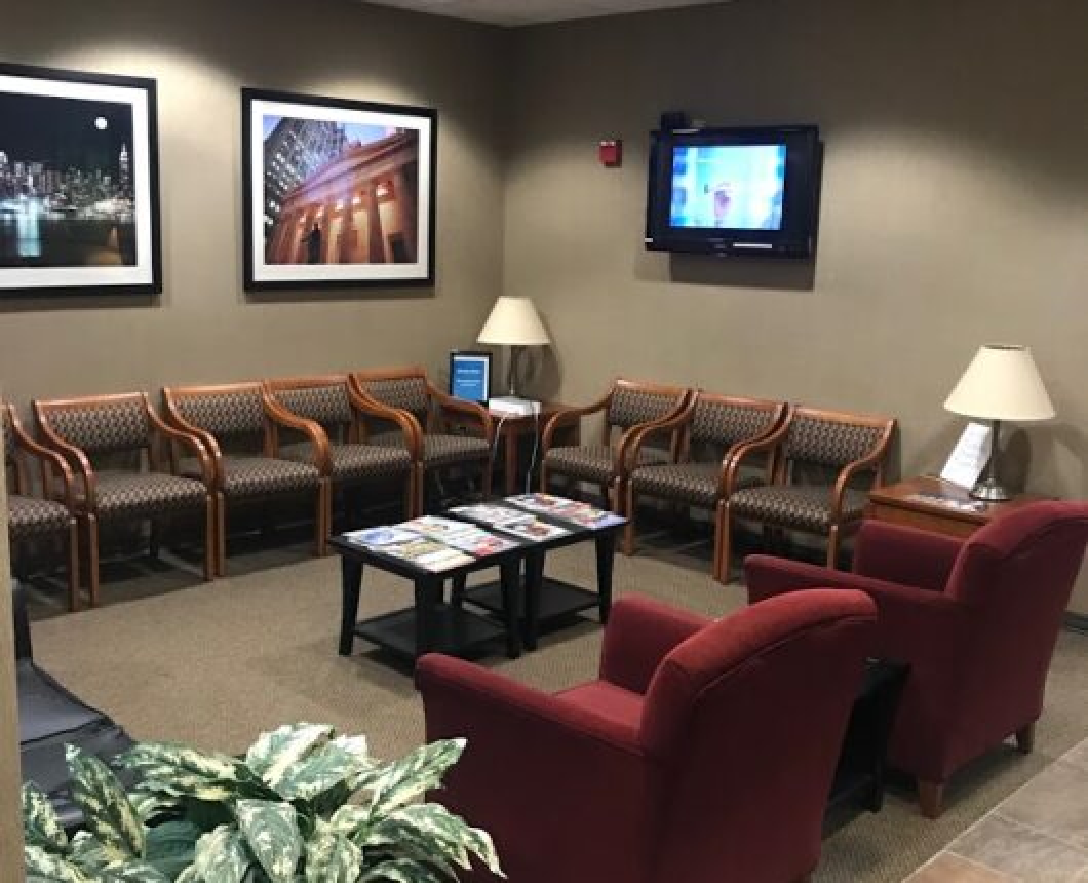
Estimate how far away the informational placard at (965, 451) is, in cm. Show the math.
Edge pixels: (988, 425), (953, 484)
Real size ≈ 28.4 cm
Size in pixels = √((988 − 953)² + (484 − 425)²) = 69 px
Focal length ≈ 1160 px
Distance from the camera = focal length × real size / size in pixels = 1160 × 28.4 / 69 = 477.4 cm
